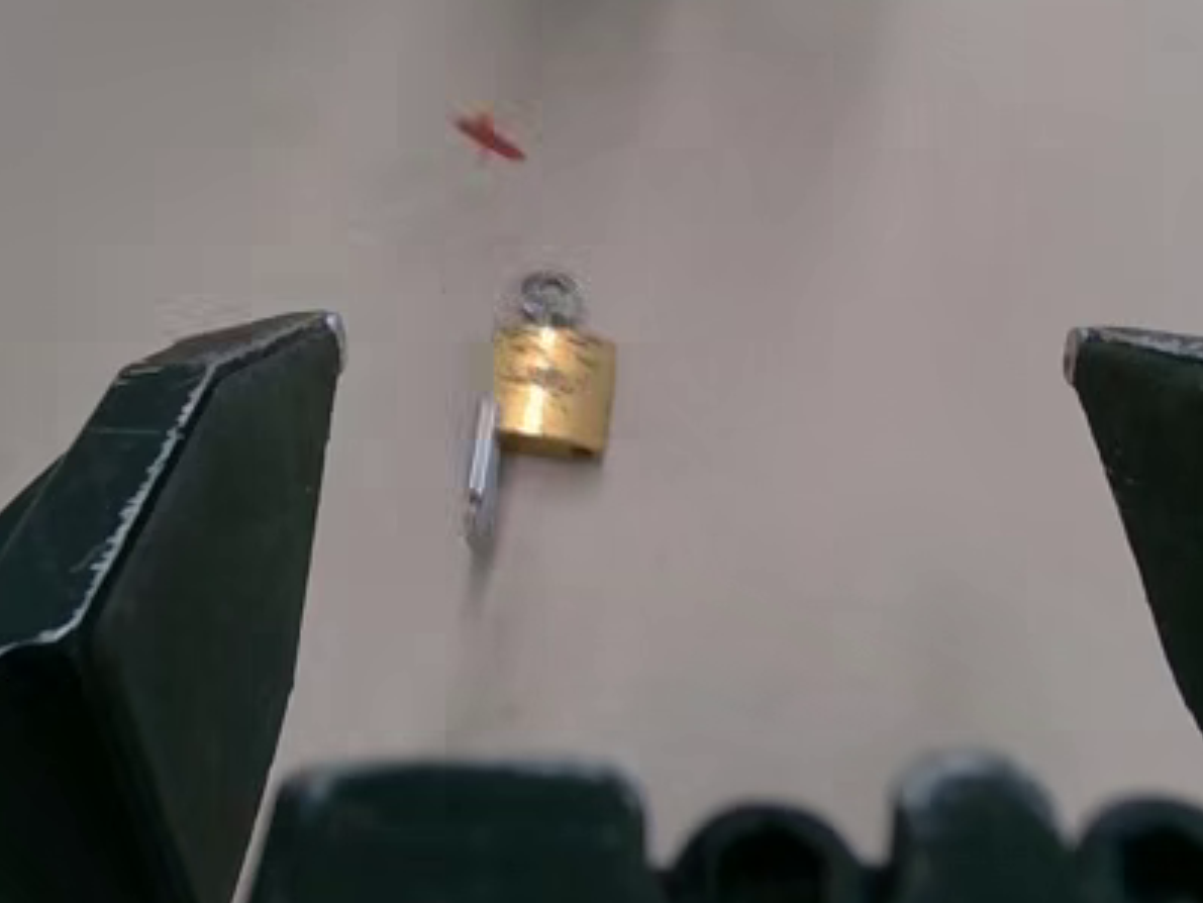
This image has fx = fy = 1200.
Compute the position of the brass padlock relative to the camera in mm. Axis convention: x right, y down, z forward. [-14, 15, 224]
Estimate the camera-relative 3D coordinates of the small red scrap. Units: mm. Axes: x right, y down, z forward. [-33, -34, 254]
